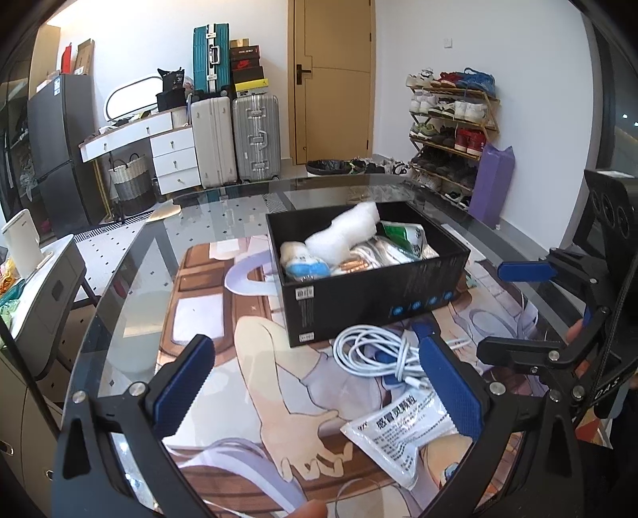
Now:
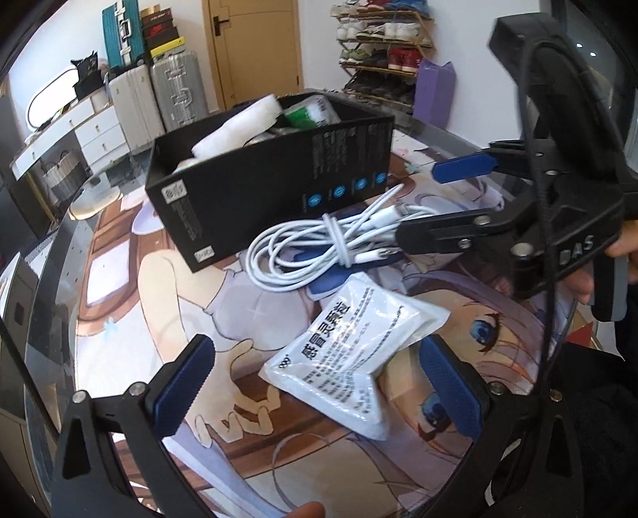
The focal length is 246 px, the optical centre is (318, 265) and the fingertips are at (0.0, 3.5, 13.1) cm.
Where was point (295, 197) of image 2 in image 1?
[385, 307]
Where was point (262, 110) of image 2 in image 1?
[368, 221]
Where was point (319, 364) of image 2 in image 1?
[385, 433]
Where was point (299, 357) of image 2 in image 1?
[373, 425]
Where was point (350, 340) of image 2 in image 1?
[410, 422]
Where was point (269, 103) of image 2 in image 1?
[373, 213]
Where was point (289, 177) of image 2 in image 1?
[387, 294]
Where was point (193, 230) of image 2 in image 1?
[306, 320]
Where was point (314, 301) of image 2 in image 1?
[387, 390]
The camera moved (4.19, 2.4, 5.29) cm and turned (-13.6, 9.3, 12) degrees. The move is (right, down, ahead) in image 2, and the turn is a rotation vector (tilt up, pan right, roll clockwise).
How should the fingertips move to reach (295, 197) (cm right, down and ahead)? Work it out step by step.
Same point in image 1: (385, 307)
Lens distortion: too large to triangulate
Estimated depth ≈ 16.2 cm
Right of the camera = (x - centre x) · depth / focal length = (295 - 318) · 16.2 / 246 = -1.5 cm
Down from the camera = (y - centre y) · depth / focal length = (197 - 265) · 16.2 / 246 = -4.5 cm
From the fingertips = (right, down, depth) - fingertips = (-1.5, -4.5, 16.2) - (0.0, 3.5, 13.1) = (-1.5, -8.0, 3.1) cm
Between the fingers? no
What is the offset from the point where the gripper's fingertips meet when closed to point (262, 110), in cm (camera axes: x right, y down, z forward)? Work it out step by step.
Same point in image 1: (368, 221)
Lens distortion: too large to triangulate
Estimated depth ≈ 17.5 cm
Right of the camera ≈ -4.7 cm
Down from the camera ≈ -13.2 cm
From the fingertips = (right, down, depth) - fingertips = (-4.7, -13.2, 17.5) - (0.0, 3.5, 13.1) = (-4.7, -16.7, 4.4) cm
Between the fingers? no
